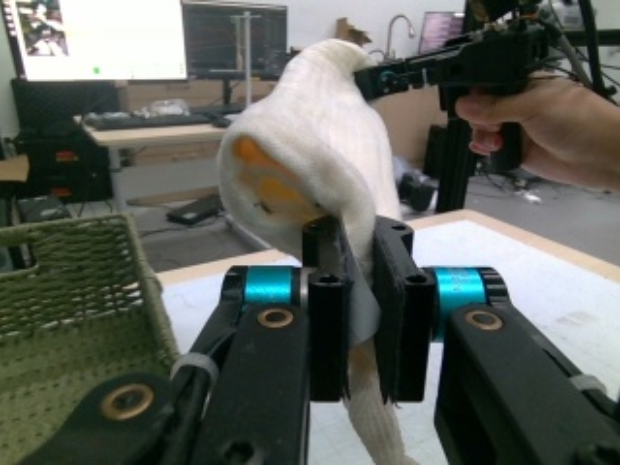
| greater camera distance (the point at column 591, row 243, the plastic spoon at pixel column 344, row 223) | Not in frame. |
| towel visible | Yes. |
